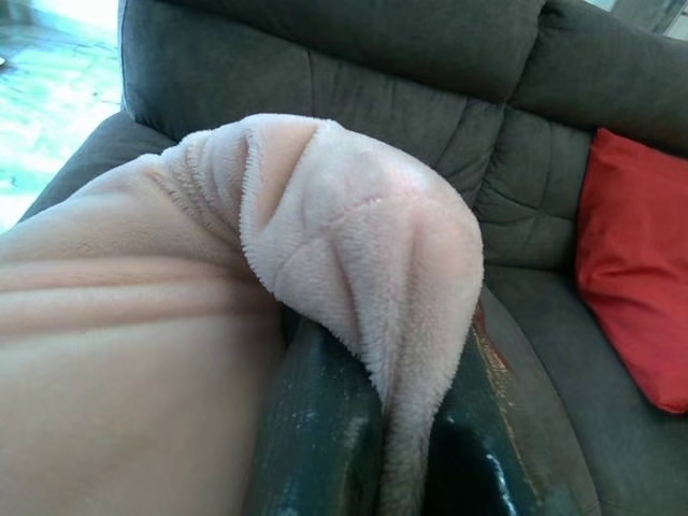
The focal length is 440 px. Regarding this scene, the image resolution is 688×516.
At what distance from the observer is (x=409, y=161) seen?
2.90 inches

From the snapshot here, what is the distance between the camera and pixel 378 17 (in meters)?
0.70

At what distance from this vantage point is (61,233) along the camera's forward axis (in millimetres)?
95

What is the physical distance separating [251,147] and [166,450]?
5.6 centimetres

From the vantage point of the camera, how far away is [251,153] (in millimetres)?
85

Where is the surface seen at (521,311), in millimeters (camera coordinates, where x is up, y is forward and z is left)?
(-110, 841, -340)

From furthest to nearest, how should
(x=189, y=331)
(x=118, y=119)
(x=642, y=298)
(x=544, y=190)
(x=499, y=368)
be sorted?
1. (x=544, y=190)
2. (x=642, y=298)
3. (x=118, y=119)
4. (x=189, y=331)
5. (x=499, y=368)

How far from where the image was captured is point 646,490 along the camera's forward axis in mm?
629

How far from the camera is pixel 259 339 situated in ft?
0.31

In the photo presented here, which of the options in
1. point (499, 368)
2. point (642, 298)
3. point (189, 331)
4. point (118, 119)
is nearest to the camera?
point (499, 368)

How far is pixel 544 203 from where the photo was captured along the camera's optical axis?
0.95 m

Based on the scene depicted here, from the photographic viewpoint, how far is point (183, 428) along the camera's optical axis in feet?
0.25

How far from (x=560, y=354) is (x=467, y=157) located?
1.348 feet

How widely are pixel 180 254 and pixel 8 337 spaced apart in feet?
0.12

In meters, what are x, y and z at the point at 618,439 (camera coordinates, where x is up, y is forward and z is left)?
(-0.284, 0.662, -0.418)

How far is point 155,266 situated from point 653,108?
1116 mm

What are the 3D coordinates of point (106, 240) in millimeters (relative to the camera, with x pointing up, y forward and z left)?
(3, 97, 54)

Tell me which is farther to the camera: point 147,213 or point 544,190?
point 544,190

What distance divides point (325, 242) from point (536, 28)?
95.1 centimetres

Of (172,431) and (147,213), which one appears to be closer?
(172,431)

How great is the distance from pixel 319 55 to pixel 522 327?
60.3 cm

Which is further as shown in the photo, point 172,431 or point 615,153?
point 615,153

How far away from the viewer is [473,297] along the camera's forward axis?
0.206 feet
